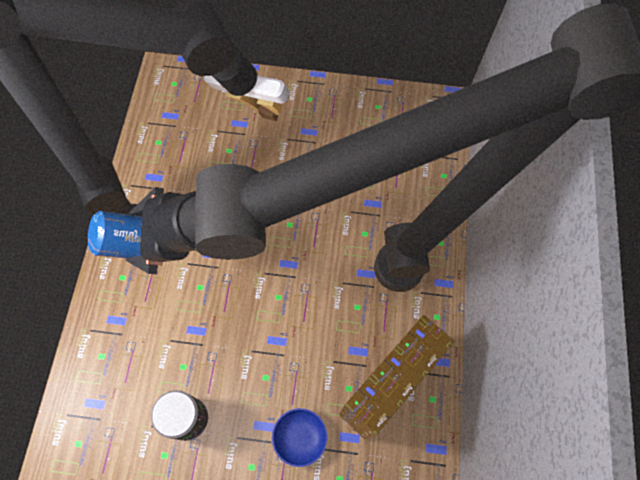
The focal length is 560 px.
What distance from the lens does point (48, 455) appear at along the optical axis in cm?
97.0

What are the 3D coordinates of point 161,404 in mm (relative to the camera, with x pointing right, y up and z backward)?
(-253, -263, -898)

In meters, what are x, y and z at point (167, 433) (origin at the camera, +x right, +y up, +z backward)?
(-0.239, -0.303, -0.882)

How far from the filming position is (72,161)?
2.691 feet

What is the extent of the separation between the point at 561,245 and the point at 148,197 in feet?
1.787

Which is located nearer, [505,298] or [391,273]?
[505,298]

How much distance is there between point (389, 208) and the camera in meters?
1.152

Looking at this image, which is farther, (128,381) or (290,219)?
(290,219)

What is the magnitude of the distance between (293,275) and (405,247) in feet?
0.821

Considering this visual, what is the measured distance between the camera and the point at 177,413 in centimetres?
89.4

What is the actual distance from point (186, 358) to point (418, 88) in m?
0.761

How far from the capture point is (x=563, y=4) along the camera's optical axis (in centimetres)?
73.9

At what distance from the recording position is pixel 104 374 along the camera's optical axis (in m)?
1.022

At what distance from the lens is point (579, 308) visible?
0.582 meters

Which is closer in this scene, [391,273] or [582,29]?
[582,29]

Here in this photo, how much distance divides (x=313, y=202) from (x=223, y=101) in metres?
0.747

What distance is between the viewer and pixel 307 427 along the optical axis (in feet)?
3.246
